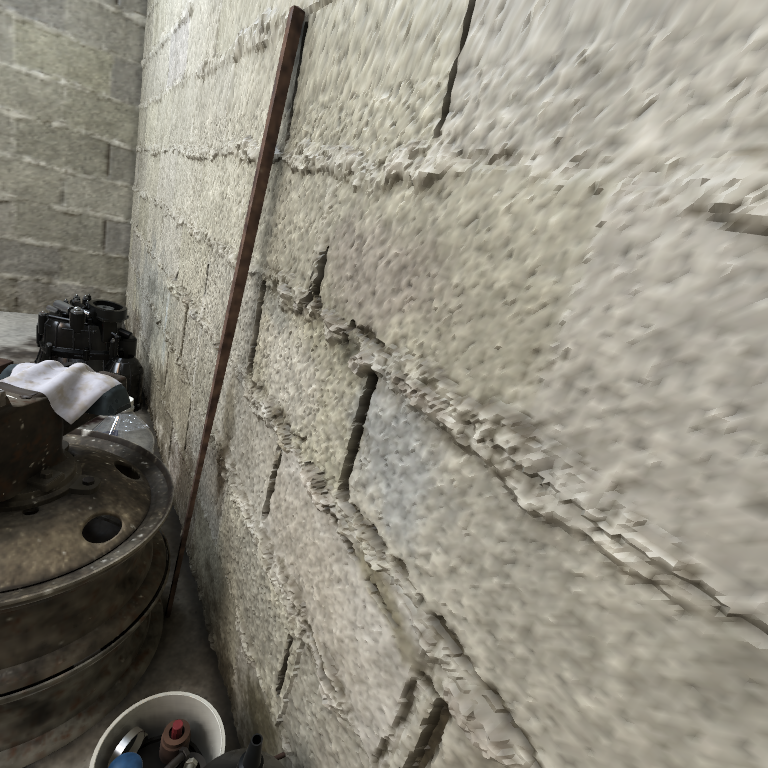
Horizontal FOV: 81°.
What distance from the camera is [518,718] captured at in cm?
34.3

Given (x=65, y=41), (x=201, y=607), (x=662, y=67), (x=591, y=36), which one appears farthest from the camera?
(x=65, y=41)

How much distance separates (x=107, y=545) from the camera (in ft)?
2.517

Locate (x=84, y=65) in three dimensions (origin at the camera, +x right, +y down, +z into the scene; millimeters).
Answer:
(-1554, -1653, 2314)

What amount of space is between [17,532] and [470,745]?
72.8 cm

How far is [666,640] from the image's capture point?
260 mm

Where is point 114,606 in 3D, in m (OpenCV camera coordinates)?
(-0.489, 0.403, 0.808)

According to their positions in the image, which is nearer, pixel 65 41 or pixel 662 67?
pixel 662 67

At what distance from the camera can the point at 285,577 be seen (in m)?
0.686

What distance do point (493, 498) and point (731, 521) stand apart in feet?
0.543

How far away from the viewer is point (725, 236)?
238 mm

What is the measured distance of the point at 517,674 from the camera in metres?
0.344

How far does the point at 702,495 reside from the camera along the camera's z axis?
0.245 metres

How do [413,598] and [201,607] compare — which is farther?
[201,607]

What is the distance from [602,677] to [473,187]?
38.2cm

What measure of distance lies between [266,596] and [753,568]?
0.703 metres

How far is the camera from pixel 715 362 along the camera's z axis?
0.789 feet

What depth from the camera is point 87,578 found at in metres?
0.690

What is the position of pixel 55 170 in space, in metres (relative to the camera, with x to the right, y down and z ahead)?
(-1.782, -1.158, 2.418)

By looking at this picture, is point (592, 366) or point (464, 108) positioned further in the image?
point (464, 108)

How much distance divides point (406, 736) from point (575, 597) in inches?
10.67

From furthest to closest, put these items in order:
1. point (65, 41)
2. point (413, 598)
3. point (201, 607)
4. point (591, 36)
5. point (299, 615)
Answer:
point (65, 41)
point (201, 607)
point (299, 615)
point (413, 598)
point (591, 36)

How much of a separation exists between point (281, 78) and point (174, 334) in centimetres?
100.4
